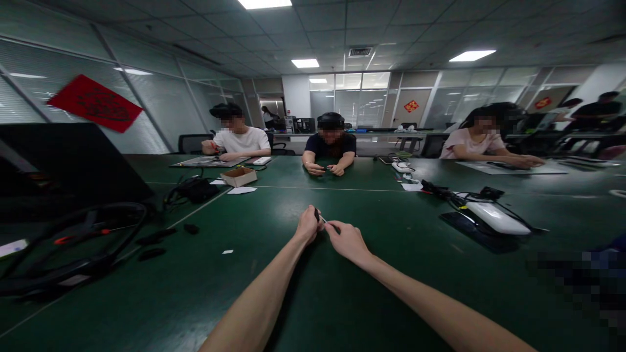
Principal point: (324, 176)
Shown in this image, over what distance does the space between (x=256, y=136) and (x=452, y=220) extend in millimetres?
1500

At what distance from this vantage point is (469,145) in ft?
4.202

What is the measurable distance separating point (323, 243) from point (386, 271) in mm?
180

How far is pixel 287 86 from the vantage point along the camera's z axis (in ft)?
16.142

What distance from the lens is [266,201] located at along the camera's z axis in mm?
618

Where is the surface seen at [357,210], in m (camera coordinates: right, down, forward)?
(0.114, 0.159, 0.531)

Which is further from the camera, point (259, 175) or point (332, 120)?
point (332, 120)

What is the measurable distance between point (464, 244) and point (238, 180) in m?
0.852

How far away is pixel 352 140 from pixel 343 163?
0.390m

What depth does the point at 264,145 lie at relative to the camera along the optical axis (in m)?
1.367

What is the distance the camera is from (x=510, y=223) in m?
0.431

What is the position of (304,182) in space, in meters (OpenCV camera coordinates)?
(-0.106, 0.037, 0.789)

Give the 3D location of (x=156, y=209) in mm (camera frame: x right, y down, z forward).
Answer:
(-575, 149, 516)

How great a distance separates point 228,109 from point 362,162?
1.117m

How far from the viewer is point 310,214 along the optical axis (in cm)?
40.6

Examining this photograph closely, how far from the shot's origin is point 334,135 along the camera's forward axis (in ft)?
3.361

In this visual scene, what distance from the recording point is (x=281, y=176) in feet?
2.766

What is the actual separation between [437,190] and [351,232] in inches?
20.49

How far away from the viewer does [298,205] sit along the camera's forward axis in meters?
0.589
